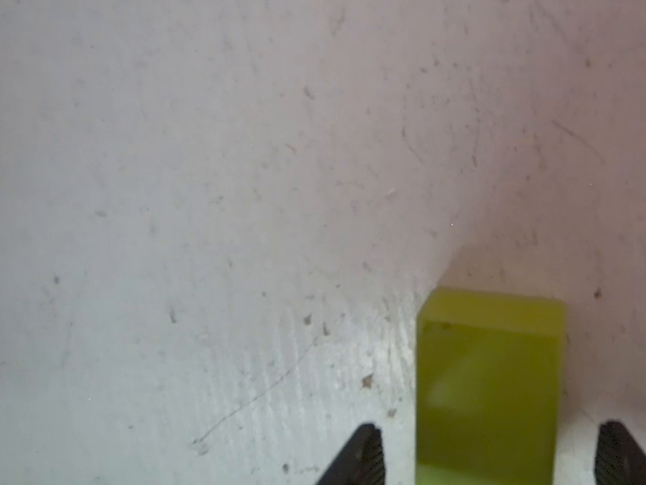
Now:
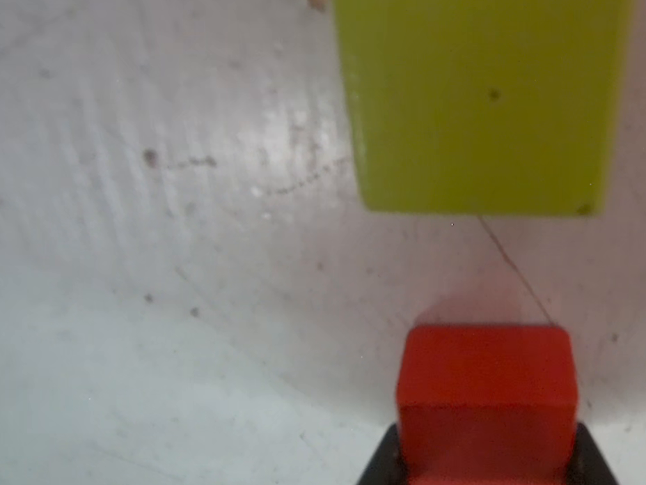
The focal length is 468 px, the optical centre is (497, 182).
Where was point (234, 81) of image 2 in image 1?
[327, 426]
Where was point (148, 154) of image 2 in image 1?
[284, 468]
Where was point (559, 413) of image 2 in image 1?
moved
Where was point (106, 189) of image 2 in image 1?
out of view
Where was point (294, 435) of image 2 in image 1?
out of view
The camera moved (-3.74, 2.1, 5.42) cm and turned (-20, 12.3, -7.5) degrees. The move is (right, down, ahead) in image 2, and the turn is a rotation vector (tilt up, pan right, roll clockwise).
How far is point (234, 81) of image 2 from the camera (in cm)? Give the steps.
Same point in image 1: (327, 426)
Lens distortion: small, but non-square pixels can throw off triangulation
Estimated depth ≈ 6.4 cm
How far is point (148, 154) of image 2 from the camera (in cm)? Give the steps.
Same point in image 1: (284, 468)
Lens distortion: small, but non-square pixels can throw off triangulation
Estimated depth ≈ 6.9 cm
